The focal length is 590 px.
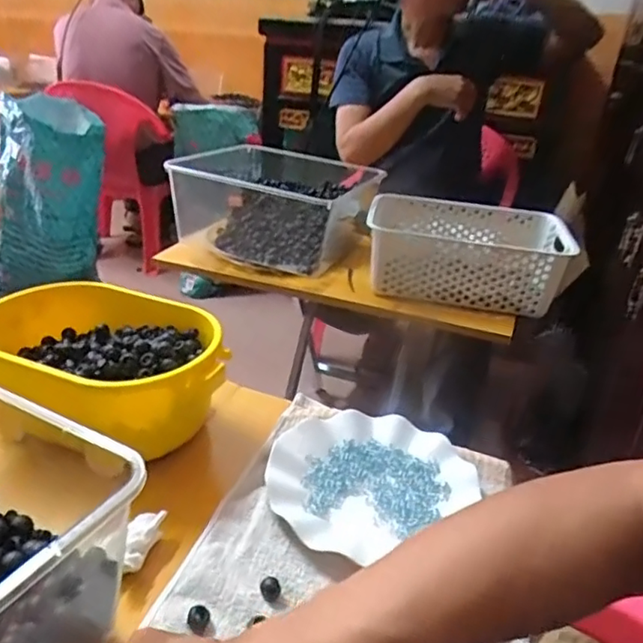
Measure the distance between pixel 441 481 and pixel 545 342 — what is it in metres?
0.83

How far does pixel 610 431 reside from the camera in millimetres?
1336

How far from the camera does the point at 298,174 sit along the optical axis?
3.806 feet

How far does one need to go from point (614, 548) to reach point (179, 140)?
1.84 m

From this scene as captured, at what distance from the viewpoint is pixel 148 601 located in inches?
16.53

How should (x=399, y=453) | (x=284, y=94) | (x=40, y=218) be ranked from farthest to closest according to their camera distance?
(x=284, y=94)
(x=40, y=218)
(x=399, y=453)

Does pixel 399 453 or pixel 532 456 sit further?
pixel 532 456

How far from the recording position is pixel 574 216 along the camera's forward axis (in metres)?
1.95

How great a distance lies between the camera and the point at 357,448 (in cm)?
56.0

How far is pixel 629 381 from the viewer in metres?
1.27

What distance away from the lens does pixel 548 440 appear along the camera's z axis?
1.39 meters

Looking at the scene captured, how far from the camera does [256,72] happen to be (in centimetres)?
260.9

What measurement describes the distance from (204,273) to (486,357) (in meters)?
0.67

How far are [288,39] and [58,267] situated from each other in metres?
0.93

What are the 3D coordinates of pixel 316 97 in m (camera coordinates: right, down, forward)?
(-0.015, -0.677, 1.793)

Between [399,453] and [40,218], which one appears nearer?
[399,453]

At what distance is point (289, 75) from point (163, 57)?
0.46m

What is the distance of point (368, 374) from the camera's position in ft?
5.10

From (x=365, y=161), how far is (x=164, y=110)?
3.164 ft

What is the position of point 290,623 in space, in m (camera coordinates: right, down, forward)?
(-0.016, 0.153, 0.297)

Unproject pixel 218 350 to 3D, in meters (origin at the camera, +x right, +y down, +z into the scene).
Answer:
(-0.094, 0.026, 0.535)

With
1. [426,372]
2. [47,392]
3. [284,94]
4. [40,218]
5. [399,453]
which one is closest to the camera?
[47,392]

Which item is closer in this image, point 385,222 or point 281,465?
point 281,465
